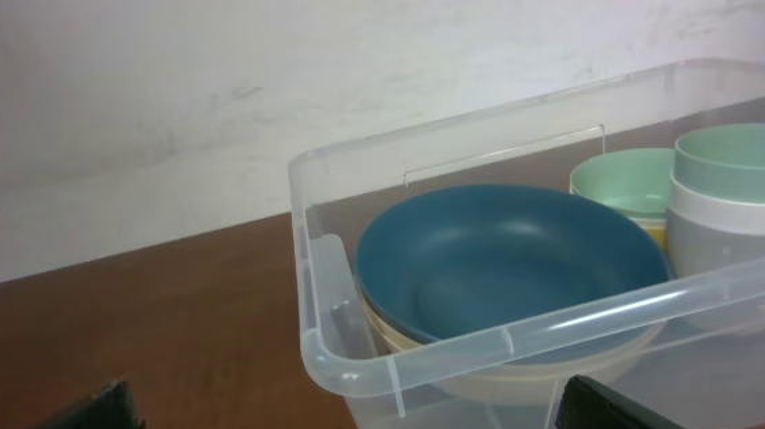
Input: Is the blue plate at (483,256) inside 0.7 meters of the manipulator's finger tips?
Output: yes
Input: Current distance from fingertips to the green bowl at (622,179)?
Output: about 0.418 meters
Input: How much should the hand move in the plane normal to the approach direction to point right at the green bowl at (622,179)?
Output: right: 0.253 meters, then down: 0.053 meters
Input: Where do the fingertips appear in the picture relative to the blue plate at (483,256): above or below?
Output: below
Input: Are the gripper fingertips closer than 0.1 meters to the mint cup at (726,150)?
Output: no
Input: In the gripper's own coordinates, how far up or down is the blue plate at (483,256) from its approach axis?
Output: down: 0.101 meters
